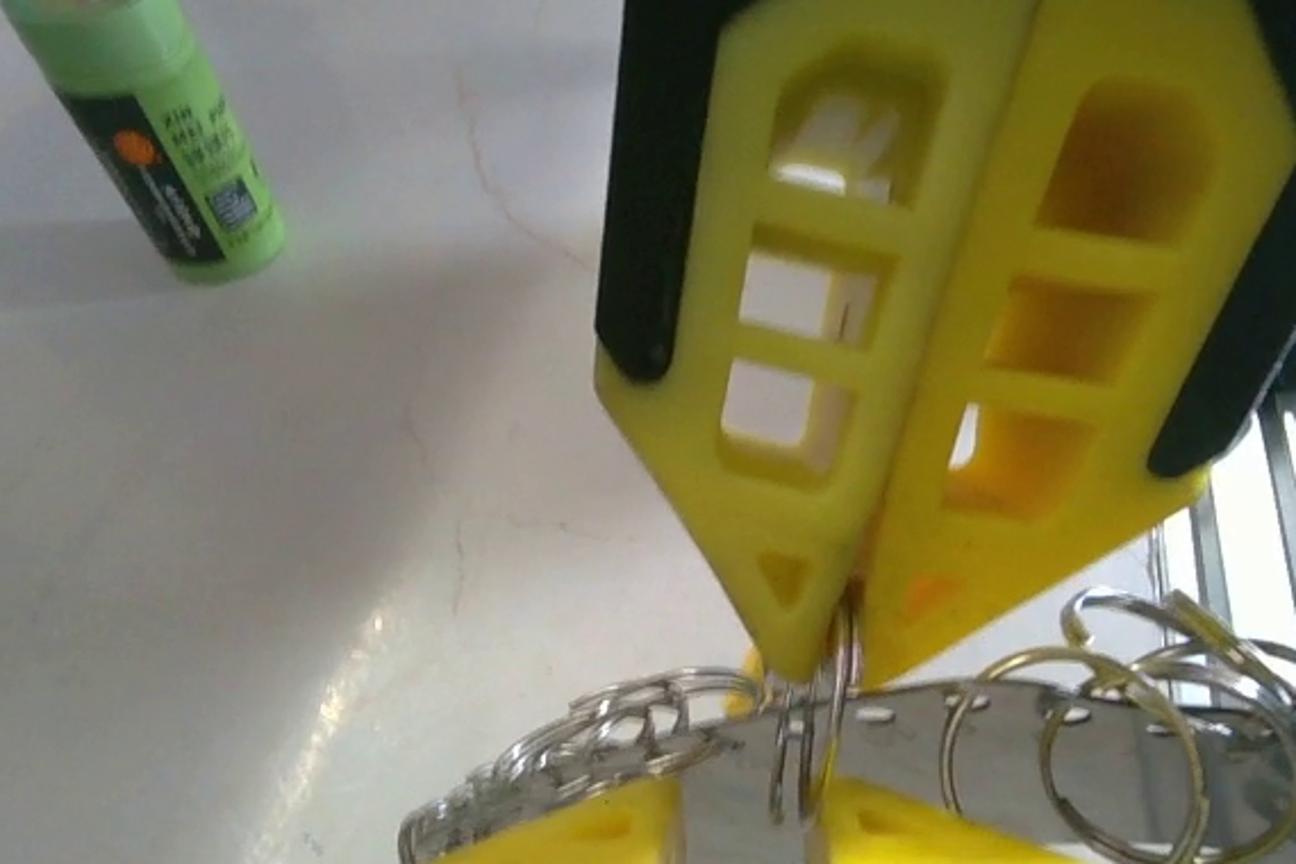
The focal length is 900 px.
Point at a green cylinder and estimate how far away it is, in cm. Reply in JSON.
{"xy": [103, 26], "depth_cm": 28.6}
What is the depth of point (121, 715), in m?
0.258
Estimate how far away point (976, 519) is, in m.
0.074
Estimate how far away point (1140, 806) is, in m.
0.100
